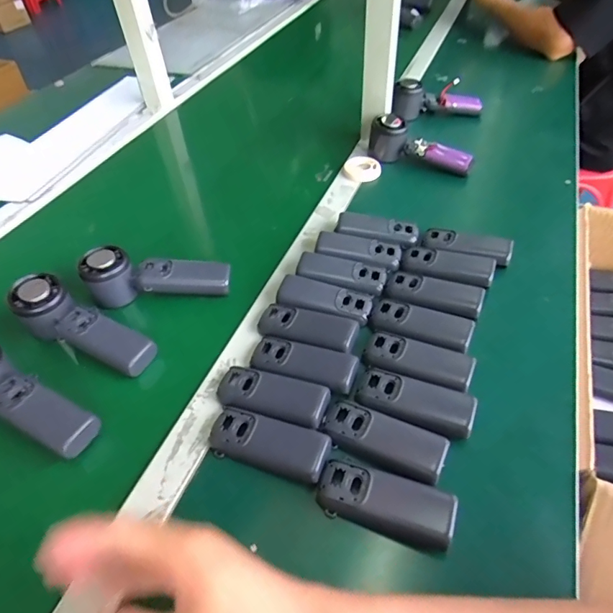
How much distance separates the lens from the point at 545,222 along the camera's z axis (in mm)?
683

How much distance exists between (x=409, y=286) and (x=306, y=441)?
0.21 metres

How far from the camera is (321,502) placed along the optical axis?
1.174ft

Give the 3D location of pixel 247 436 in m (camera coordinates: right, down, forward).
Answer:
(-0.051, 0.112, 0.381)

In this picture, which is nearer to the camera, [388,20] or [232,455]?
[232,455]

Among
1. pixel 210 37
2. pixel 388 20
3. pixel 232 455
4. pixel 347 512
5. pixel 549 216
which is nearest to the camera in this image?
pixel 347 512

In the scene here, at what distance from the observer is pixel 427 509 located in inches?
13.30

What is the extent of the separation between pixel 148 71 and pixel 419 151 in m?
0.52

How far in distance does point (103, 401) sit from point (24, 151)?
0.55 meters

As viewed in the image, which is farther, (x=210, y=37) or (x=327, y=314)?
(x=210, y=37)

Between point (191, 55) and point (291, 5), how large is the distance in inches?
16.61

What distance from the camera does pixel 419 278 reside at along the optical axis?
499 mm

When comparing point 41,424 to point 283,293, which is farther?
point 283,293

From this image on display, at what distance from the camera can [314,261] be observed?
0.53m

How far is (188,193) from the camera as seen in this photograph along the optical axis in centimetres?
99.1

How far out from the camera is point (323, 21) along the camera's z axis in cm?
143.5

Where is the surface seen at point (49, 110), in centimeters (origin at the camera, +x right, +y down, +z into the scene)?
(-51.6, -39.3, 88.6)

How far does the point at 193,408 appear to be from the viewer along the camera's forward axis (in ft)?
1.38

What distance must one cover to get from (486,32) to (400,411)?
129.0cm

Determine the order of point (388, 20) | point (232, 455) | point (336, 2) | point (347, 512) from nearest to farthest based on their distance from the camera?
point (347, 512) < point (232, 455) < point (388, 20) < point (336, 2)

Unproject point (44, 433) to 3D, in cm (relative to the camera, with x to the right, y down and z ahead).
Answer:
(-22.9, 11.1, 38.6)

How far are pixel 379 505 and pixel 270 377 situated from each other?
0.15 m

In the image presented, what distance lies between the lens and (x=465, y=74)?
3.195 feet
